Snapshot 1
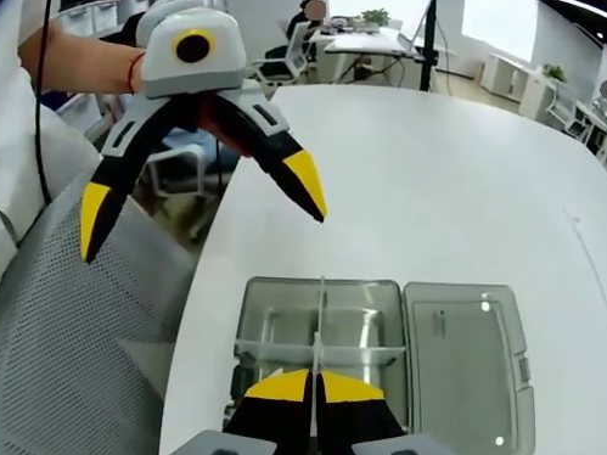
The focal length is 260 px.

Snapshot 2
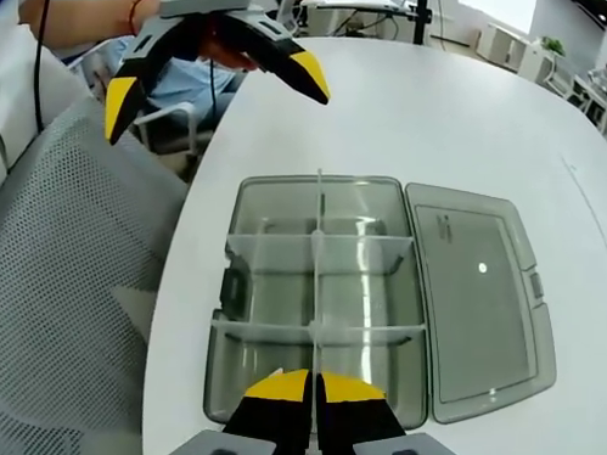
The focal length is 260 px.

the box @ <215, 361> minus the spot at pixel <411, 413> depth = 22 millimeters.
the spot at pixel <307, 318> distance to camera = 169 millimeters.
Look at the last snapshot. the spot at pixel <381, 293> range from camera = 173 millimeters.
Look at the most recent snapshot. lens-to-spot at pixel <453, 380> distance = 111 millimeters.
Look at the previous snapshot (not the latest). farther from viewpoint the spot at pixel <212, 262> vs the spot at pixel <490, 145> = The spot at pixel <490, 145>.
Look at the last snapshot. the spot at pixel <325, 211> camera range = 204 millimeters.
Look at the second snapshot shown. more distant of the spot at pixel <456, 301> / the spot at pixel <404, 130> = The spot at pixel <404, 130>.
